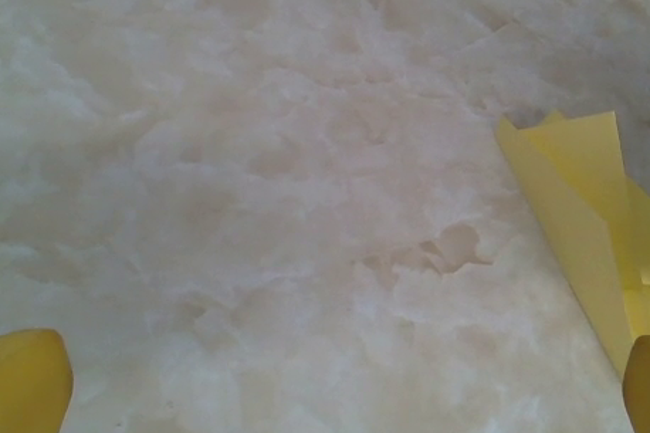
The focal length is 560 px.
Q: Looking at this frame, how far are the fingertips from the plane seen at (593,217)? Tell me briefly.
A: My estimate: 260 millimeters.
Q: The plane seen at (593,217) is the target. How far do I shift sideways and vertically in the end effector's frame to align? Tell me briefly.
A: Go 139 millimeters to the right and 95 millimeters down.
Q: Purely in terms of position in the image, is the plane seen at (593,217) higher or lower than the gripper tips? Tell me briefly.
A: In the image, the plane seen at (593,217) appears higher than the gripper tips.
